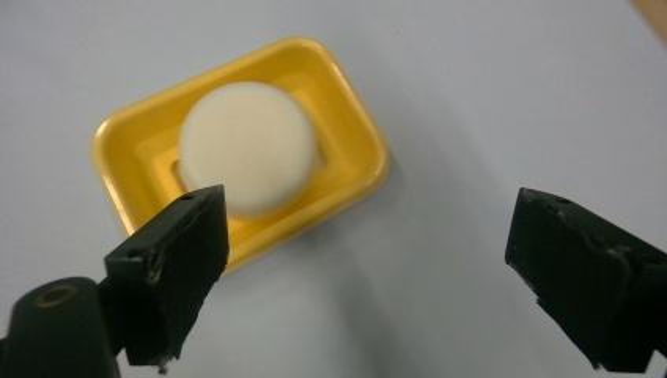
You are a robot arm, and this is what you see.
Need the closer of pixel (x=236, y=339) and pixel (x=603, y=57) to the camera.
Pixel (x=236, y=339)
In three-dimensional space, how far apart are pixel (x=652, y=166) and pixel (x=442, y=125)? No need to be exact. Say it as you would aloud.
One hundred forty-seven millimetres
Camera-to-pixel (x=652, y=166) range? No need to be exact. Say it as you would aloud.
Two hundred twenty-nine millimetres
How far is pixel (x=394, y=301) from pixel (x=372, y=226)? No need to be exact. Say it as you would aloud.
Forty-four millimetres
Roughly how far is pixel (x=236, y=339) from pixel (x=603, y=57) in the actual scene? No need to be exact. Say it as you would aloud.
Three hundred eight millimetres
